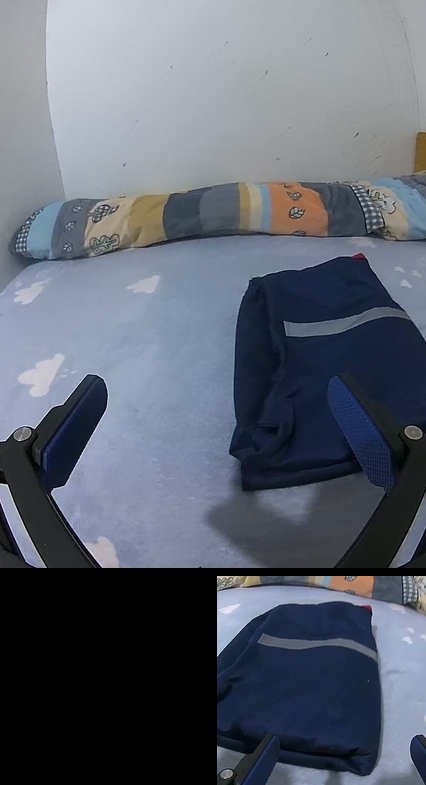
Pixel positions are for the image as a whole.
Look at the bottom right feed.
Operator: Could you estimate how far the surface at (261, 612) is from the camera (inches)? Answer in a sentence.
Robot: Measured from the camera, the surface at (261, 612) is 19.8 inches away.
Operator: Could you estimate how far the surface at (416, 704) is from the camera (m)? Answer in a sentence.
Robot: Along the camera's viewing axis, the surface at (416, 704) is 0.275 metres out.
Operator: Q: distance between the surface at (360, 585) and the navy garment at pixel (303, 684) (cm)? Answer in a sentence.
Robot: The surface at (360, 585) and the navy garment at pixel (303, 684) sit about 55.2 centimetres from each other.
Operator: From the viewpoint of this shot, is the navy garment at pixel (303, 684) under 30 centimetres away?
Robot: Yes.
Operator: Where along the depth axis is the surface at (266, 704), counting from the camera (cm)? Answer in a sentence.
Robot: The camera is separated from the surface at (266, 704) by 21.2 centimetres.
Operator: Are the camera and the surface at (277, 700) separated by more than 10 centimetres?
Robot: Yes.
